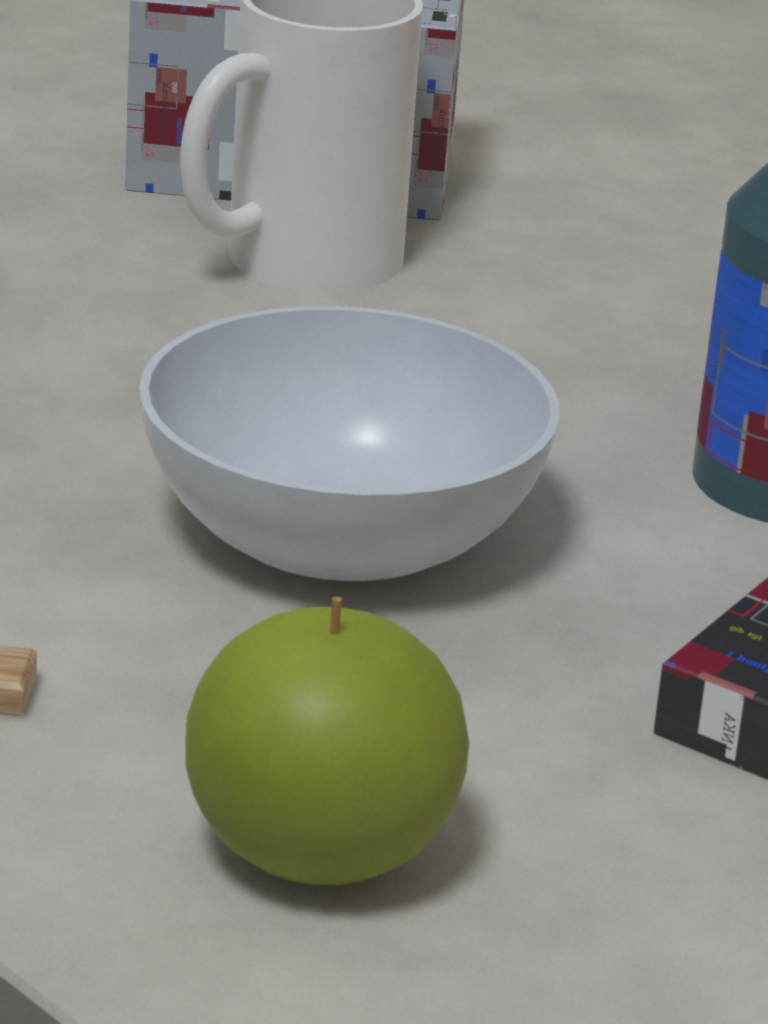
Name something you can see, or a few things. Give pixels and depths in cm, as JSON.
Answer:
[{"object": "bowl", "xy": [347, 433], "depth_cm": 100.5}]

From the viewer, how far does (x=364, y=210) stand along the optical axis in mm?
1127

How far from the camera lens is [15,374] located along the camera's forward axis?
3.473ft

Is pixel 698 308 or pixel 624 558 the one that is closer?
pixel 624 558

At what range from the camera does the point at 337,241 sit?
1129 millimetres

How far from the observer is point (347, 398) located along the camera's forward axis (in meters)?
1.007

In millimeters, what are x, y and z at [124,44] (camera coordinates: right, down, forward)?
(-120, -216, 1366)

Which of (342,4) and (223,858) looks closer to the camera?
(223,858)

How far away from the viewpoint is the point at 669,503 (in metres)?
1.005

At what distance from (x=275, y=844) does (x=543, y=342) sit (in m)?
0.385

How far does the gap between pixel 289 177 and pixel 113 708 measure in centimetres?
31.2

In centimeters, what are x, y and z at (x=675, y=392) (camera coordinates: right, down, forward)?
(10.7, -4.4, 108.2)

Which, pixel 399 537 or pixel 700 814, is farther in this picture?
pixel 399 537

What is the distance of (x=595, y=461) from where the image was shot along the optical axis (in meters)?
1.029

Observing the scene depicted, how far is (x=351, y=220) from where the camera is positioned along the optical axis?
1.126 meters

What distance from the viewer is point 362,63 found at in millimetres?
1096

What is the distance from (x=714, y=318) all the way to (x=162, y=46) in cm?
30.0

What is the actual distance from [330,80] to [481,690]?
0.300 metres
